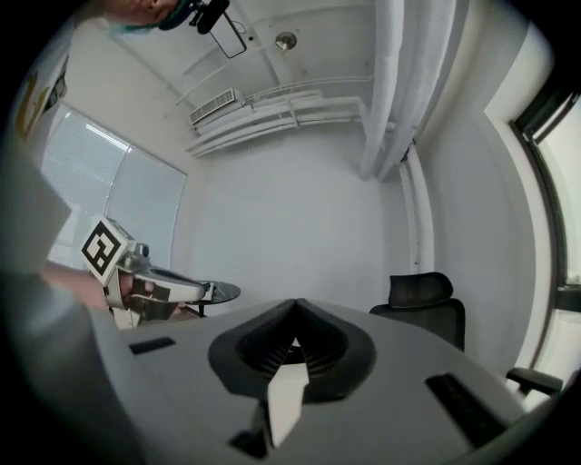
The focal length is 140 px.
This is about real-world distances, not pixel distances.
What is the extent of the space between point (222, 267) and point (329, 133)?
2.429 metres

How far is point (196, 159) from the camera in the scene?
7.416 feet

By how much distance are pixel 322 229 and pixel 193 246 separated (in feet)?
6.804

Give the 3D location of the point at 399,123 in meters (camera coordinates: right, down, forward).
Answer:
(0.768, -0.779, 0.681)

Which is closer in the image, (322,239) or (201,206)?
(322,239)

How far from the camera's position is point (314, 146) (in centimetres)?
170.3

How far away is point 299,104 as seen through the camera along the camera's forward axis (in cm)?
127.4

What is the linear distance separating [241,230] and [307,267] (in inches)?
38.64

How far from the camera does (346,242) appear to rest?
136.8 cm

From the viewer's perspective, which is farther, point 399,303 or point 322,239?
point 322,239

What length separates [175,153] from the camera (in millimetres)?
1813

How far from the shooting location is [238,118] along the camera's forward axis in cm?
152.1

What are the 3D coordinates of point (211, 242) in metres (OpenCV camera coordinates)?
(-1.246, 0.167, 1.890)

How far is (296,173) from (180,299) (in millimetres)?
1777

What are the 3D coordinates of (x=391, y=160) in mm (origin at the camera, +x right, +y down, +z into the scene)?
(892, -643, 1006)

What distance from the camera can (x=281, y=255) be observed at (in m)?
1.536

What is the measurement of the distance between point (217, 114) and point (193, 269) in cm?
241.8

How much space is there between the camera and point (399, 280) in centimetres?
54.6

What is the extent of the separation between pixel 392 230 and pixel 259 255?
152.5 cm

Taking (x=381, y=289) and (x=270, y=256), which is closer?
(x=381, y=289)

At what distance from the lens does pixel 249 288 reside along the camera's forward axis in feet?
5.193

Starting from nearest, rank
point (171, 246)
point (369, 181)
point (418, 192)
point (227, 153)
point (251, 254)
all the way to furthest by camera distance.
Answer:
1. point (418, 192)
2. point (369, 181)
3. point (251, 254)
4. point (171, 246)
5. point (227, 153)

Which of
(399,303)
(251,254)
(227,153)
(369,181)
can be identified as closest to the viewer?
(399,303)
